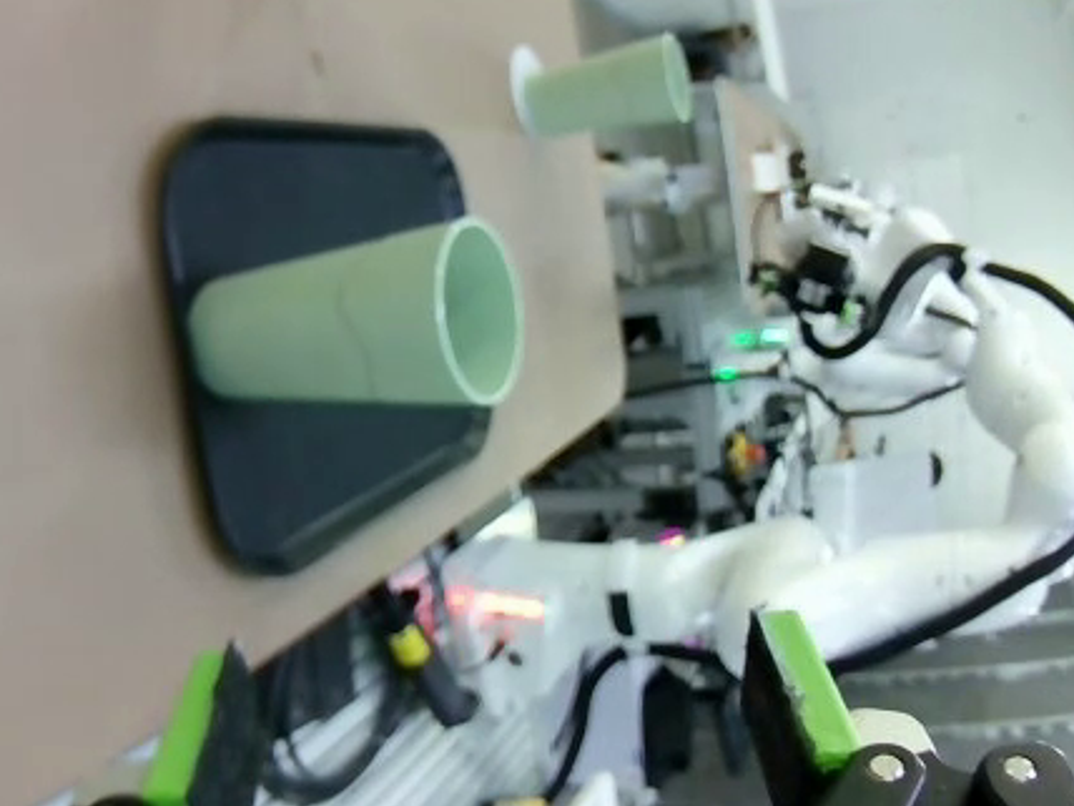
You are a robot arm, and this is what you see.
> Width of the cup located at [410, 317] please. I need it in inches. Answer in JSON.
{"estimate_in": 2.8}
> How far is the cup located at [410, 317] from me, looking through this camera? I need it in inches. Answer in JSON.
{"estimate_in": 15.3}
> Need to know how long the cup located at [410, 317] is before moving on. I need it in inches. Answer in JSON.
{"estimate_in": 6.8}
